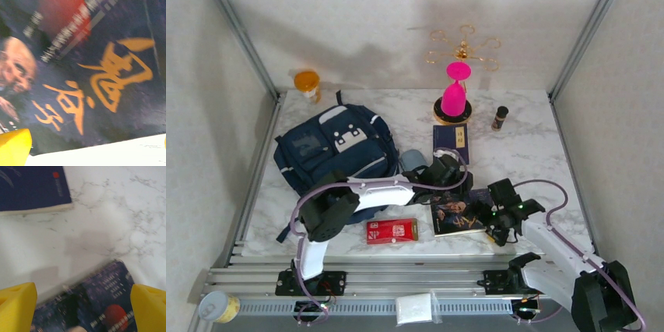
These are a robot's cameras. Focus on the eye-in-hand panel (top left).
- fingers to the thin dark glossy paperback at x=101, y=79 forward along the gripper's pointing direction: 7 millimetres
